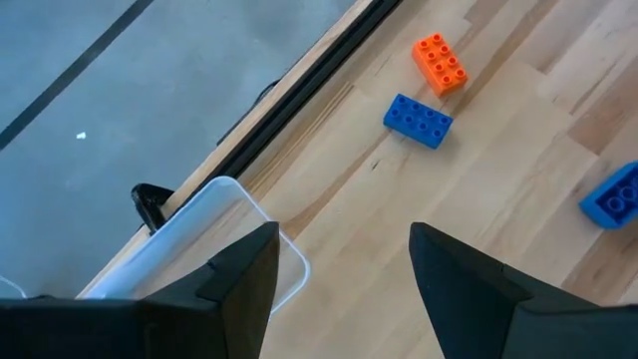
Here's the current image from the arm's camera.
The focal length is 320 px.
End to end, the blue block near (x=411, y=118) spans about 0.062 metres.
